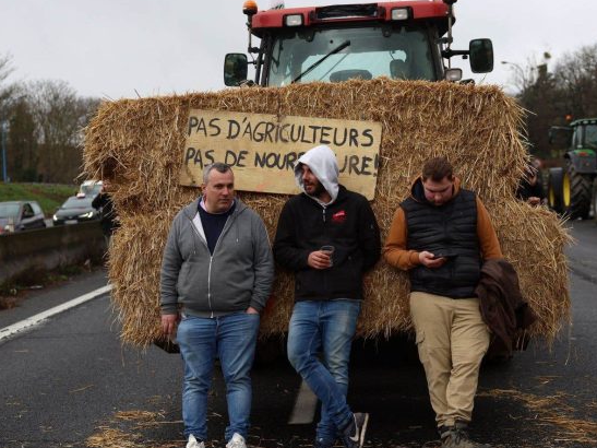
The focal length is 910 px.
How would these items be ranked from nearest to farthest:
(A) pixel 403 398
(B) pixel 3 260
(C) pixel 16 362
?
1. (A) pixel 403 398
2. (C) pixel 16 362
3. (B) pixel 3 260

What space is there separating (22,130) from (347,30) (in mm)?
67666

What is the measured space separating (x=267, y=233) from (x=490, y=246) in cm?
131

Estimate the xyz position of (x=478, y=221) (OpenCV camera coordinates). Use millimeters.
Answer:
(1017, -16, 5093)

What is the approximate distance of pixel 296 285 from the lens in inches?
205

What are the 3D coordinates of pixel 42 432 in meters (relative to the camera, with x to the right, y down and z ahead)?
(-1.56, 1.26, 5.56)

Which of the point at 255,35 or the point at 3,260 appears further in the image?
the point at 3,260

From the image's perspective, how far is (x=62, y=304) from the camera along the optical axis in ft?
38.0

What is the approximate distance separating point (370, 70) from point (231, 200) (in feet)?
11.0

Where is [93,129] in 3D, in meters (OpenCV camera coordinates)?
(-1.29, -0.59, 5.75)

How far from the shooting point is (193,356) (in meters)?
5.11

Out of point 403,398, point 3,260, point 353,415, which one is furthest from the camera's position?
point 3,260

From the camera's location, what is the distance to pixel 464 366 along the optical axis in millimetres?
4919

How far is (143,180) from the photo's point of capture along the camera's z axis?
5.67 meters

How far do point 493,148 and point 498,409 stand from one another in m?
1.72

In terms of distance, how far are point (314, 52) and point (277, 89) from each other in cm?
284

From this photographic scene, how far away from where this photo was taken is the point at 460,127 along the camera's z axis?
5.43 m

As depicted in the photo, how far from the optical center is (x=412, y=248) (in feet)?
17.0

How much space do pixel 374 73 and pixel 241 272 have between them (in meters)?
3.54

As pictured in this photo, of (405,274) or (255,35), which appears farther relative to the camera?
(255,35)

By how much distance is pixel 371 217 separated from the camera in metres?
5.16

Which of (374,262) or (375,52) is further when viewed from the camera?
(375,52)

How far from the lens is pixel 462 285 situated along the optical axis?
503 cm
